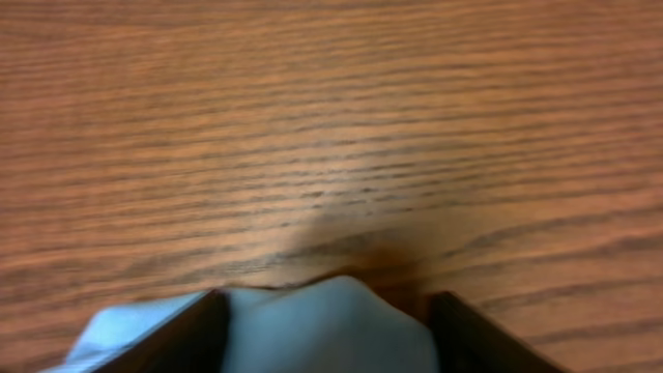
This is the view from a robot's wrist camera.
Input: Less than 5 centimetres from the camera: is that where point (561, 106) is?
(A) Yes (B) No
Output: (B) No
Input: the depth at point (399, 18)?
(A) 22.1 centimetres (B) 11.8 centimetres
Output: (B) 11.8 centimetres
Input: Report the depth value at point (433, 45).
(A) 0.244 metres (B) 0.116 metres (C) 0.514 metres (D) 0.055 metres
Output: (B) 0.116 metres
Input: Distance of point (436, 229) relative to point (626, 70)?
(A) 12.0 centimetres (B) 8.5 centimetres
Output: (B) 8.5 centimetres
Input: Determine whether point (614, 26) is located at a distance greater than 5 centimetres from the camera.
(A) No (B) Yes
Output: (B) Yes
